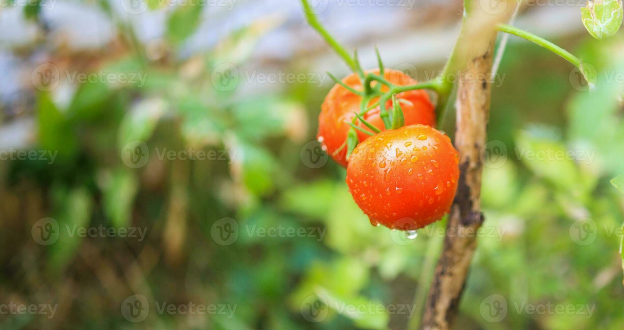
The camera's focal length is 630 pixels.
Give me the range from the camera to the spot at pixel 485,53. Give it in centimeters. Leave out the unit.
32.4
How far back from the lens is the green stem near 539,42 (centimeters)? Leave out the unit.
30.2
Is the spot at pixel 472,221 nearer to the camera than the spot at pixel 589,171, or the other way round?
spot at pixel 472,221
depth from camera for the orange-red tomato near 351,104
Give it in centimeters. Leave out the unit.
34.5
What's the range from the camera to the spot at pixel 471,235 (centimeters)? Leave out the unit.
34.2
